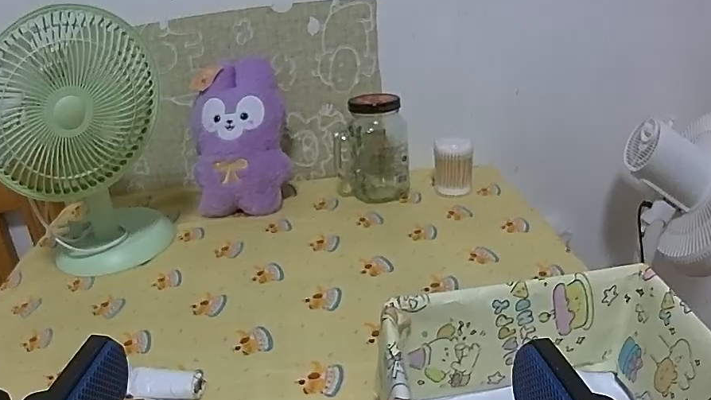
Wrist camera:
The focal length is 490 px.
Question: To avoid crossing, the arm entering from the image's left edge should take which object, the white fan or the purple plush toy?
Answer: the purple plush toy

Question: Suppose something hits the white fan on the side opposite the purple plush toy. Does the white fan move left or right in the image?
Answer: left

